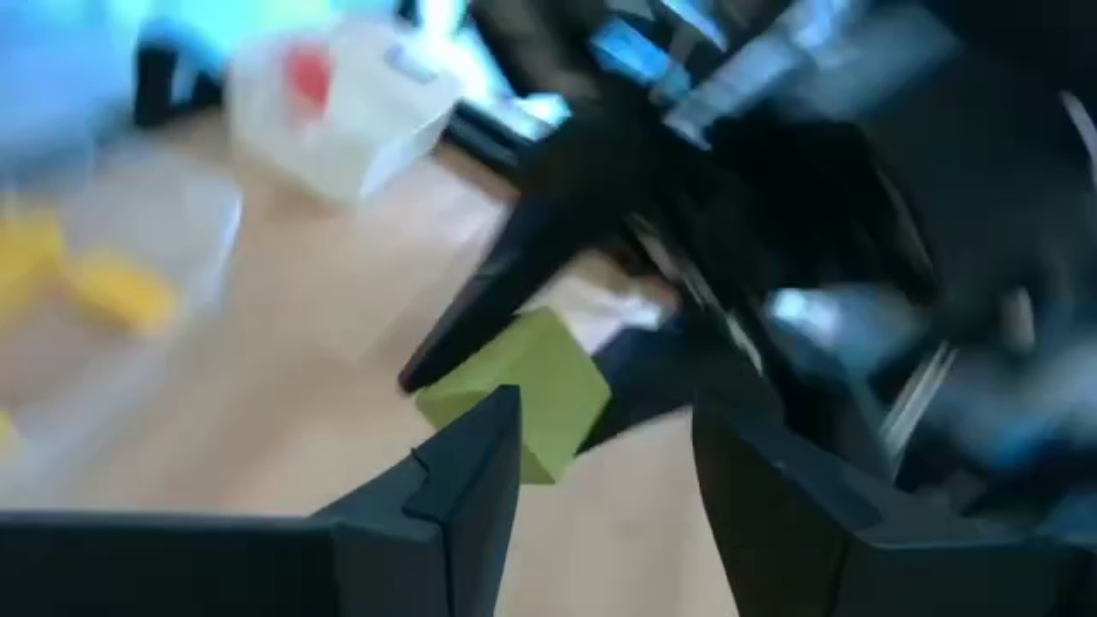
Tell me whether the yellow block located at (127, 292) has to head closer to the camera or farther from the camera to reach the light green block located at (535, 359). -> closer
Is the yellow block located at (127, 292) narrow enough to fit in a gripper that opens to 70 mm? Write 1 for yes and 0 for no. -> 1
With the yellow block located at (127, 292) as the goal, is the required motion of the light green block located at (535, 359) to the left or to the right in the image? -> left
